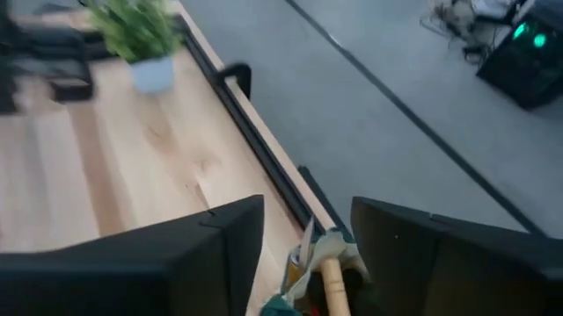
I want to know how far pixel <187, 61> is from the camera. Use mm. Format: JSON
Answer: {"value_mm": 546}
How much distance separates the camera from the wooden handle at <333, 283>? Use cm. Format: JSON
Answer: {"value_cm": 21.8}
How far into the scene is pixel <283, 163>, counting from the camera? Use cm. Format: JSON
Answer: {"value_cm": 42.1}
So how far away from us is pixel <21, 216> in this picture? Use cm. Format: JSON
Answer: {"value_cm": 34.2}
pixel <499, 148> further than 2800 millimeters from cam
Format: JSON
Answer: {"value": false}
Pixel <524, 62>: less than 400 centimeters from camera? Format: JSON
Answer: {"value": true}
